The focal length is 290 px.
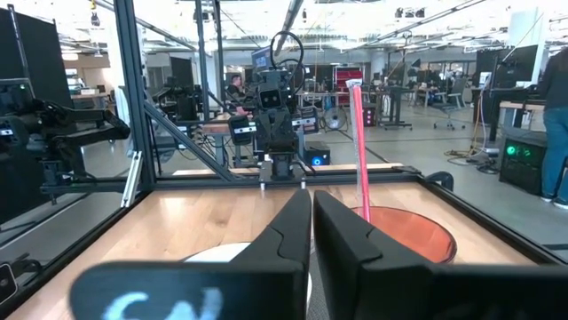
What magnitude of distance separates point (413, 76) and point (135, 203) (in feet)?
15.96

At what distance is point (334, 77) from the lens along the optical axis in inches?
178.15

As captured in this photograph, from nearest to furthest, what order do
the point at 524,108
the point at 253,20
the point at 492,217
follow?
the point at 492,217
the point at 524,108
the point at 253,20

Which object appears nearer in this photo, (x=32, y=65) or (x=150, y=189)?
(x=150, y=189)

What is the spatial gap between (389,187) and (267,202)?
328 mm

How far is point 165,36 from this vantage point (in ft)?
12.64

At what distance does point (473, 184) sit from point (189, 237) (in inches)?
120.95

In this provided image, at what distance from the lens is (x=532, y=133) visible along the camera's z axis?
264.8 centimetres

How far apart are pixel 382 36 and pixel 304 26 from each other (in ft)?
3.97

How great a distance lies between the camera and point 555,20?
350.1cm

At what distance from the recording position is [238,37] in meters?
4.15

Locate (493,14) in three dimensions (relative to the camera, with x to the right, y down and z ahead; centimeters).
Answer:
(322.3, -219.3, 435.9)

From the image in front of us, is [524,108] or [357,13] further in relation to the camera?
[357,13]

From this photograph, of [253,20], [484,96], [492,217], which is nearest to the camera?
[492,217]

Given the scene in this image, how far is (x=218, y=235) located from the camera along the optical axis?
21.24 inches

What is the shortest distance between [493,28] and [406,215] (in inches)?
222.69

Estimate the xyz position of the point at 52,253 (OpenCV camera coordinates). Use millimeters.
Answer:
(-375, 155, 464)

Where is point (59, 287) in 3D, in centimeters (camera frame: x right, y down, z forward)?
(-30.9, 17.8, 39.2)

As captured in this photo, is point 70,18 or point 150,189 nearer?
point 150,189

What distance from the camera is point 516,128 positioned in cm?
288.8

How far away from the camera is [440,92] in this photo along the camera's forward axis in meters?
4.62

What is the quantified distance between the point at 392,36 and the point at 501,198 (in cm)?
296.3

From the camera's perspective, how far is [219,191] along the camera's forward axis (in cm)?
76.2
